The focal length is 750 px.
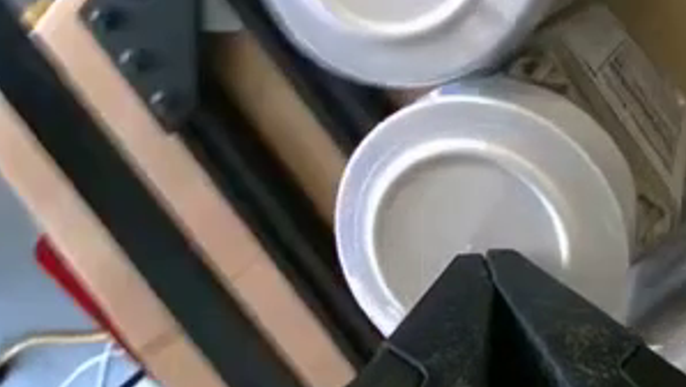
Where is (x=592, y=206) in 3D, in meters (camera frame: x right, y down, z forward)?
(0.035, 0.002, 0.100)

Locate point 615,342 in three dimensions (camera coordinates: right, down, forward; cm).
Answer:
(2.7, 1.5, 7.3)

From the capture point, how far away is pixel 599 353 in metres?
0.071

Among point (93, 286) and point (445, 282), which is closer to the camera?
point (445, 282)

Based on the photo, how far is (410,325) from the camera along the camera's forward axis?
7.9 cm

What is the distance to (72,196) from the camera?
357 mm

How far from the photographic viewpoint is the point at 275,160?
288 mm

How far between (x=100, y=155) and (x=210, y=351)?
1.10 inches

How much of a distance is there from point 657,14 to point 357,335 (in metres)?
0.162

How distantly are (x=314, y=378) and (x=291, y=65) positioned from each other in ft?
0.458

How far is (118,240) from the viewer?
97mm

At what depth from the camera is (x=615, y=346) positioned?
0.072 m

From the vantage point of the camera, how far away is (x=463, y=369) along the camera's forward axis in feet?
0.227

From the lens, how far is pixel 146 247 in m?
0.096

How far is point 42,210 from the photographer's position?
37.1 cm

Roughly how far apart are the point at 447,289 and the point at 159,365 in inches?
11.96

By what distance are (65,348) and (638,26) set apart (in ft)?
5.278

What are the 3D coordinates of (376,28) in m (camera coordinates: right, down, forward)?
(0.005, -0.023, 0.101)

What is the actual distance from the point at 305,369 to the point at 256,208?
0.081 m
